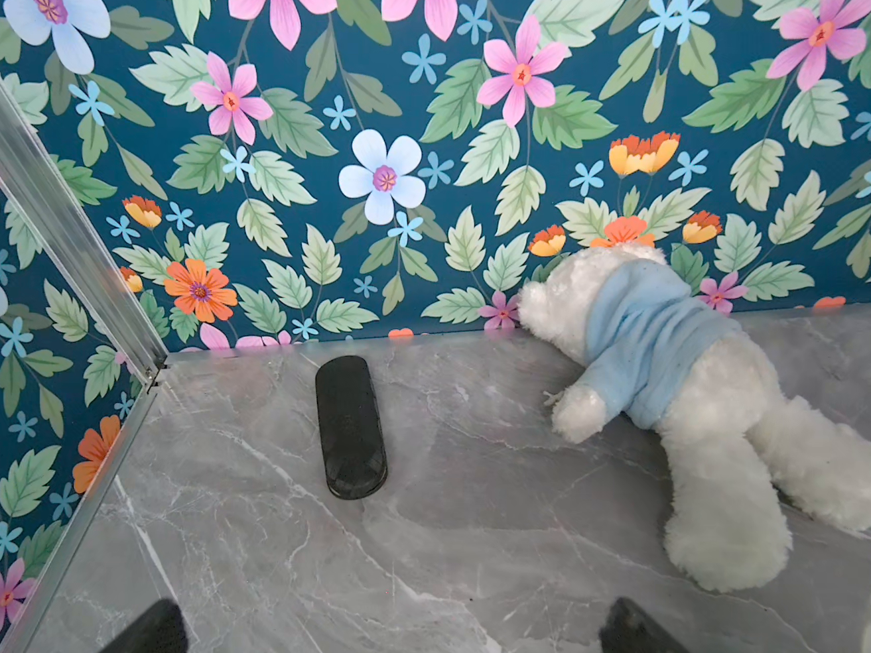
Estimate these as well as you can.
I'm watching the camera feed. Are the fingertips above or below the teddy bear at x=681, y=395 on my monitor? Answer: In the image, the fingertips are below the teddy bear at x=681, y=395.
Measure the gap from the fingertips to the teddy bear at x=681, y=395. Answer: Close to 34cm.
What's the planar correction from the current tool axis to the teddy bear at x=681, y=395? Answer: Shift 22cm to the right and 9cm down.
